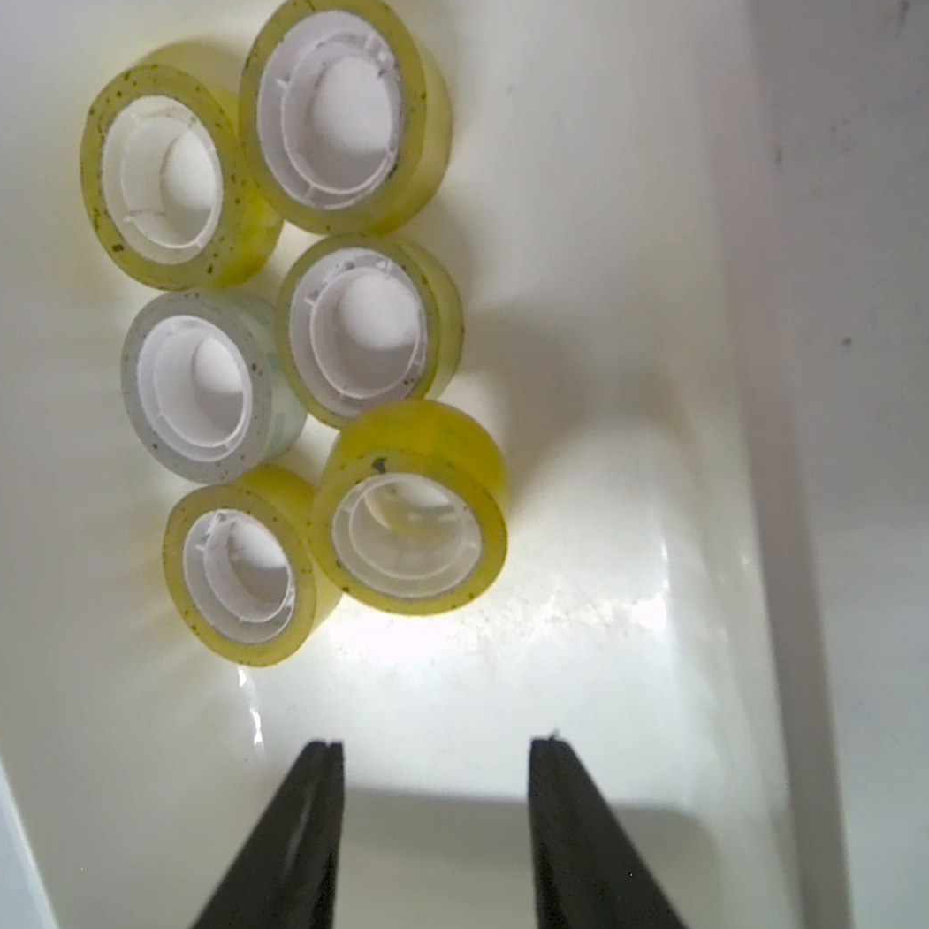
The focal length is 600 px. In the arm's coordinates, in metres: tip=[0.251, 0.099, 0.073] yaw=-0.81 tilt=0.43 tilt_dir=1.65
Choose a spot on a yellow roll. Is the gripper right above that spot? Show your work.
Yellow roll: pixel (409, 530)
Spot straight below the gripper: (513, 592)
Offset right in the picture ≈ -0.024 m
Offset up in the picture ≈ 0.017 m
Picture right, in the arm's axes = (cos(yaw), sin(yaw)) = (cos(-0.81), sin(-0.81)) = (0.689, -0.724)
Picture up, in the arm's axes = (-sin(yaw), cos(yaw)) = (0.724, 0.689)
Move = offset right × picture right + offset up × picture up = -0.024 × (0.689, -0.724) + 0.017 × (0.724, 0.689) = (-0.004, 0.029) m
Goal = tip + move = (0.251, 0.099) + (-0.004, 0.029) = (0.247, 0.128) m
Distance to move = √((-0.004)² + 0.029²) = 0.029 m
Lined up (within 0.02 m)? 0.029 ≥ 0.02, so no
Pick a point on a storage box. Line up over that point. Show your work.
Storage box: pixel (588, 689)
Spot straight below the gripper: (513, 592)
Offset right in the picture ≈ 0.020 m
Offset up in the picture ≈ -0.021 m
Picture right, in the arm's axes = (cos(yaw), sin(yaw)) = (cos(-0.81), sin(-0.81)) = (0.689, -0.724)
Picture up, in the arm's axes = (-sin(yaw), cos(yaw)) = (0.724, 0.689)
Move = offset right × picture right + offset up × picture up = 0.020 × (0.689, -0.724) + (-0.021) × (0.724, 0.689) = (-0.001, -0.029) m
Goal = tip + move = (0.251, 0.099) + (-0.001, -0.029) = (0.250, 0.070) m
Distance to move = √((-0.001)² + (-0.029)²) = 0.029 m
Lined up before the move (within 0.02 m)? 0.029 ≥ 0.02, so no
